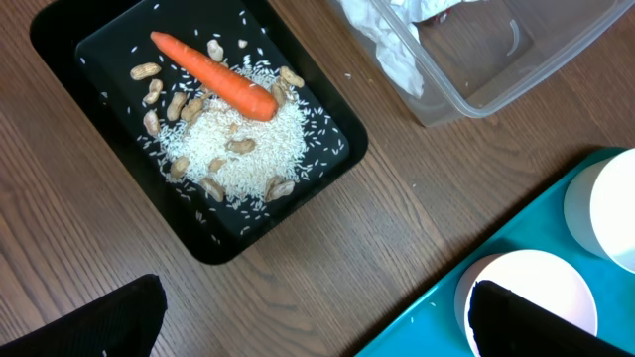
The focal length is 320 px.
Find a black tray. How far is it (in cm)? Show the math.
Pixel: (69, 23)
Opposite edges: (115, 151), (283, 24)
Apparent size = sqrt((283 - 115)^2 + (151 - 24)^2) = 211 px
Actual size ≈ 19.3 cm
Depth = focal length * actual size / apparent size = 320 * 19.3 / 211 = 29.3 cm
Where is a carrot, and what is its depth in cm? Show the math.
Pixel: (248, 97)
Opposite edges: (154, 42), (274, 114)
Apparent size = sqrt((274 - 154)^2 + (114 - 42)^2) = 140 px
Actual size ≈ 13.1 cm
Depth = focal length * actual size / apparent size = 320 * 13.1 / 140 = 29.9 cm
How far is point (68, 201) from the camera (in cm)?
30.5
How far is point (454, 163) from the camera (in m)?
0.333
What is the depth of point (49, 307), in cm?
29.9
